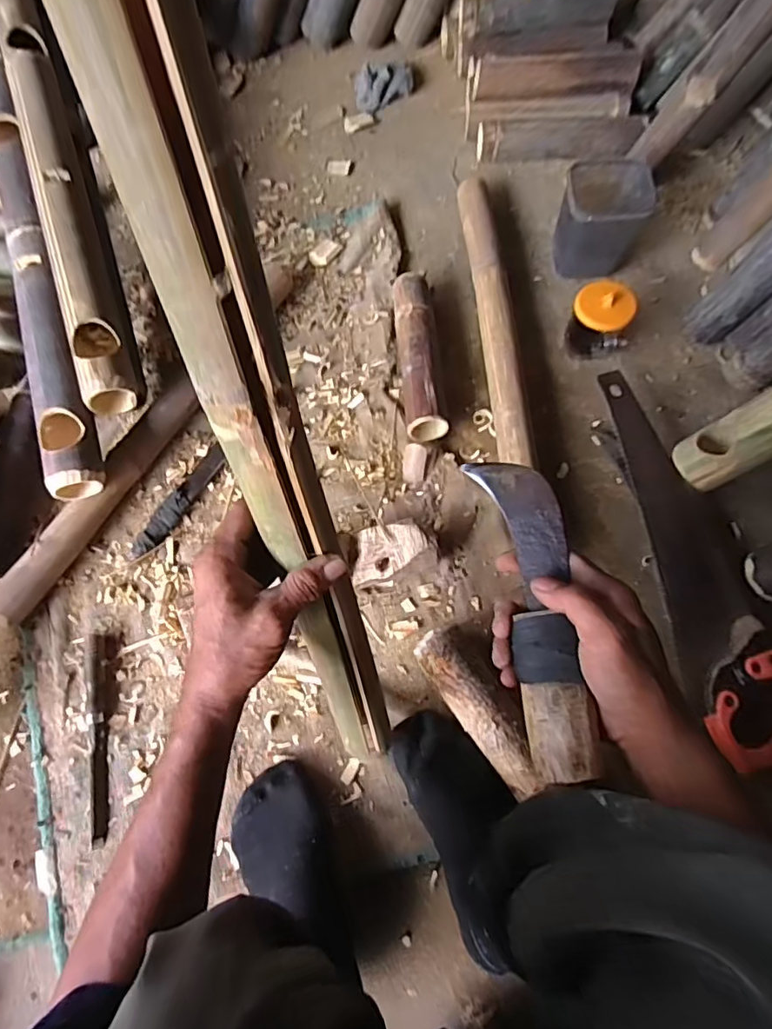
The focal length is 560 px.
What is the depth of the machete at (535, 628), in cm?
40.7
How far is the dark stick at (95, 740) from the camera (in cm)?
68.6
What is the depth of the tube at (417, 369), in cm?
83.3
